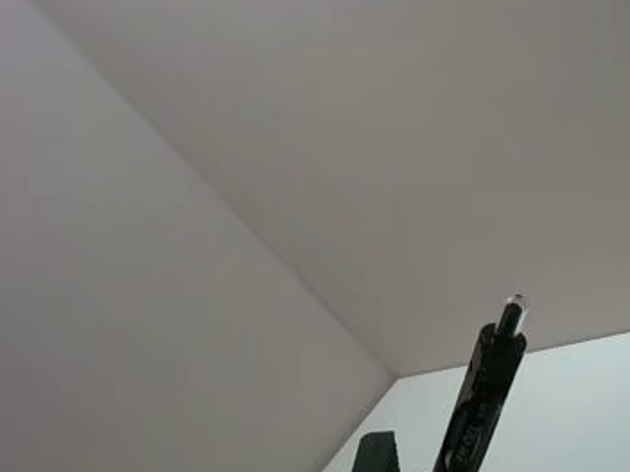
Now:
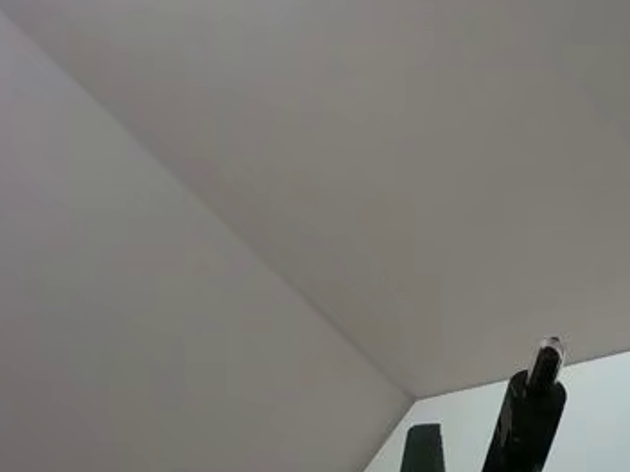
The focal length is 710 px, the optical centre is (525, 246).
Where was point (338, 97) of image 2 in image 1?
[335, 81]
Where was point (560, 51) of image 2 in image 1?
[549, 48]
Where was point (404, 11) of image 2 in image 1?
[403, 3]
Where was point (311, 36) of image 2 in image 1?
[312, 22]
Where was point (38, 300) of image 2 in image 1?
[34, 264]
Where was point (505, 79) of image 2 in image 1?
[496, 72]
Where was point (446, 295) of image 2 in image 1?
[431, 276]
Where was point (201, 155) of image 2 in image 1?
[199, 130]
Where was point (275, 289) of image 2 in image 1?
[265, 265]
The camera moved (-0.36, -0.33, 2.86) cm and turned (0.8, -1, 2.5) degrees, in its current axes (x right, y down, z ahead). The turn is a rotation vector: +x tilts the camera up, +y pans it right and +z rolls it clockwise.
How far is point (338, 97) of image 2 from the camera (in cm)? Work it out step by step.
Same point in image 1: (335, 81)
Lens distortion: small
Without the rotation = (335, 81) rotated by (-0.8, 1, -2.5) degrees = (342, 100)
Shift in x = 342 − 338 = 4 px, too small to triangulate
Depth ≈ 58.3 cm
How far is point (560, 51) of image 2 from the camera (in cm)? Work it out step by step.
Same point in image 1: (549, 48)
Lens distortion: small
Without the rotation = (549, 48) rotated by (-0.8, 1, -2.5) degrees = (553, 57)
Shift in x = 553 − 560 = -7 px, too small to triangulate
Depth ≈ 44.8 cm
